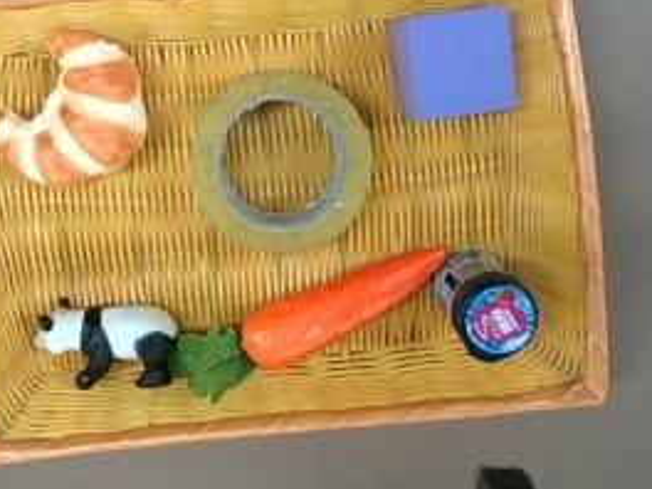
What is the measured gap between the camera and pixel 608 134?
2.120 feet

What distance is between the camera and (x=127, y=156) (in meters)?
0.582

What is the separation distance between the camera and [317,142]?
628 millimetres

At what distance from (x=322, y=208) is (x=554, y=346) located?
0.173 metres

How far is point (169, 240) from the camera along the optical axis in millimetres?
632

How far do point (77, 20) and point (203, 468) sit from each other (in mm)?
314

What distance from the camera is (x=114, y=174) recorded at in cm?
62.0

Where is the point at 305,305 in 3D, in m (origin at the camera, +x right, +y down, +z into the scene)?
(-0.014, 0.038, 0.619)

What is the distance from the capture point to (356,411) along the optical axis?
601mm

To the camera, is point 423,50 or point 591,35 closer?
point 423,50

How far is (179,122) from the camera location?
618 millimetres

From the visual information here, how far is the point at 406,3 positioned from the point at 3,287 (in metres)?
0.316

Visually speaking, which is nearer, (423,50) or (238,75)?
(423,50)

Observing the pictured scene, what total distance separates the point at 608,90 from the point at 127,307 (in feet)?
1.140

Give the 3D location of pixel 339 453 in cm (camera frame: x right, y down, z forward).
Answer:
(0.8, 14.2, 67.4)

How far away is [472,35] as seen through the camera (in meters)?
0.558

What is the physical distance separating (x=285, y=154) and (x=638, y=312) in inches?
10.37

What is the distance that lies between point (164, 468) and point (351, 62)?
0.996ft

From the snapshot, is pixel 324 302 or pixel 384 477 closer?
pixel 324 302

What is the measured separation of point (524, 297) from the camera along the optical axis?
1.865ft

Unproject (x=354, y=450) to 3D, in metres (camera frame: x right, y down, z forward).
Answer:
(0.018, 0.140, 0.674)

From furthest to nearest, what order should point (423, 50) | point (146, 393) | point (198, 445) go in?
1. point (198, 445)
2. point (146, 393)
3. point (423, 50)

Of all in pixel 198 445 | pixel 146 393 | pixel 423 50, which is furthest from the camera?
pixel 198 445
